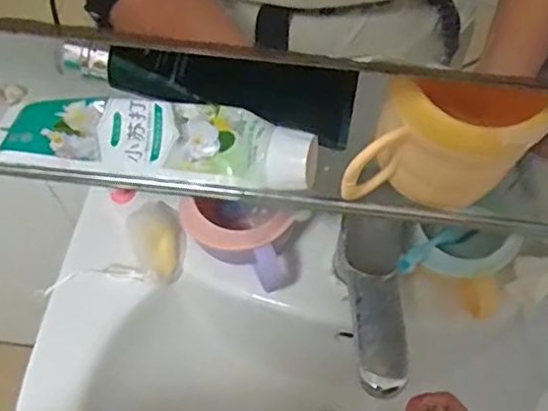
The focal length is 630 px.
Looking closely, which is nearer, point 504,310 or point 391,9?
point 504,310

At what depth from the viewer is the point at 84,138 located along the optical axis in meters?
0.358

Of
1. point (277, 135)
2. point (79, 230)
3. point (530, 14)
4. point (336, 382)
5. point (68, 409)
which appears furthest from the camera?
point (336, 382)

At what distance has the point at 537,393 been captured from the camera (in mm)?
502

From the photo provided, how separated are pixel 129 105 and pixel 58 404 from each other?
10.86 inches

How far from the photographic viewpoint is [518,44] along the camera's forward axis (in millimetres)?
470

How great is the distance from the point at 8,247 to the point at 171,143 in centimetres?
143.8

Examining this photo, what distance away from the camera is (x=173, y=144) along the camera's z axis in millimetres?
357

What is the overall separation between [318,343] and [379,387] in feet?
0.618

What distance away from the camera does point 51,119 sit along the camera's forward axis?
13.96 inches

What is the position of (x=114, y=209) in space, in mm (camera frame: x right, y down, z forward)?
(-144, 4, 574)

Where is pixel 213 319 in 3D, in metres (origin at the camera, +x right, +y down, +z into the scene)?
(-0.057, 0.108, 0.596)

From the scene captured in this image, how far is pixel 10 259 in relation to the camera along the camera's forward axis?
165.7 cm

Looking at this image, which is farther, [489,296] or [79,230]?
[79,230]

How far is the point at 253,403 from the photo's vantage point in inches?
24.46

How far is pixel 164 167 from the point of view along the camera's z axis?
356mm

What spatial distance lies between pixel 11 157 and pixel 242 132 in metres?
0.126

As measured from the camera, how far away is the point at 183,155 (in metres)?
0.354

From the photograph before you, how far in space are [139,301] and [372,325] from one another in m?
0.207

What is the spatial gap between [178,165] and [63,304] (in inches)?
9.33

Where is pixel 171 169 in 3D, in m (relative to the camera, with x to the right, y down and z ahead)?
(-0.058, -0.020, 0.355)

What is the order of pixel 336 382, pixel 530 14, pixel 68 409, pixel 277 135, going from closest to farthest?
pixel 277 135
pixel 530 14
pixel 68 409
pixel 336 382
